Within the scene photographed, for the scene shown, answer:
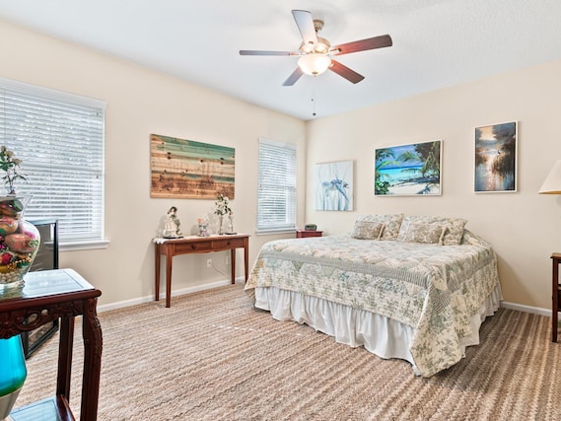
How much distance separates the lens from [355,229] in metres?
4.34

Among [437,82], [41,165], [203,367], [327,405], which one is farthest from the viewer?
[437,82]

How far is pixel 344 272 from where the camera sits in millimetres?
2807

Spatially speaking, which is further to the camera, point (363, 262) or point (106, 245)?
point (106, 245)

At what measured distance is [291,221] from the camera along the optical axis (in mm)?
5696

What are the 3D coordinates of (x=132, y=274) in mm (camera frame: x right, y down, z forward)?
(-1684, 732, 3739)

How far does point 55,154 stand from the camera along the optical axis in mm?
3211

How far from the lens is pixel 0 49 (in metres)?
2.91

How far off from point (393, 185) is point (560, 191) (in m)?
1.97

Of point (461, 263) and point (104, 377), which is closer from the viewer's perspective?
point (104, 377)

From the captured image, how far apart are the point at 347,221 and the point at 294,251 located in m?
2.17

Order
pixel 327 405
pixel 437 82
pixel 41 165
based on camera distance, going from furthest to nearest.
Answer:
1. pixel 437 82
2. pixel 41 165
3. pixel 327 405

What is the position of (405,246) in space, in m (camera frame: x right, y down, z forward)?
(1.35, 0.39, 3.43)

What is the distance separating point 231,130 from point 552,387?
169 inches

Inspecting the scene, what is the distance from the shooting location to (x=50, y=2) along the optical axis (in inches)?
104

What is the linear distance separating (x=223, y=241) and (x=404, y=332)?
8.27 feet

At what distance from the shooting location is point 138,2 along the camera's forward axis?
2.58m

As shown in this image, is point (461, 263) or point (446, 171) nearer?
point (461, 263)

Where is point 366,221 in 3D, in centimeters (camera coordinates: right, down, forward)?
(117, 15, 435)

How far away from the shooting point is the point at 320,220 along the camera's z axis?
560cm

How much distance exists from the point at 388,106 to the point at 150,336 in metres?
4.19

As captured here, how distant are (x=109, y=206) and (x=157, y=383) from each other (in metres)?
2.12

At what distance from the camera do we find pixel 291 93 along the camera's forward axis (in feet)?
14.6
